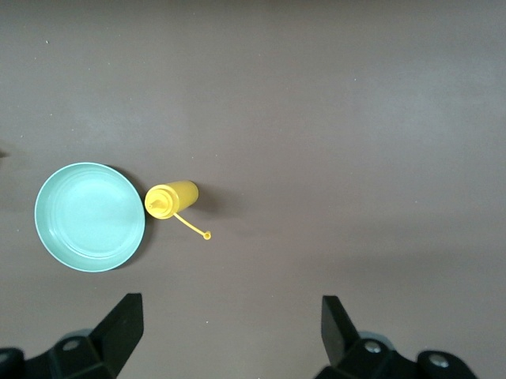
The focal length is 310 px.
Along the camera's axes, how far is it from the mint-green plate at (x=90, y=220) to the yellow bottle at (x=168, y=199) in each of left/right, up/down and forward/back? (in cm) right by 18.7 cm / up by 4.4 cm / back by 15.0 cm
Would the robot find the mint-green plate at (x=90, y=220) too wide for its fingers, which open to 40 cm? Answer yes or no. no
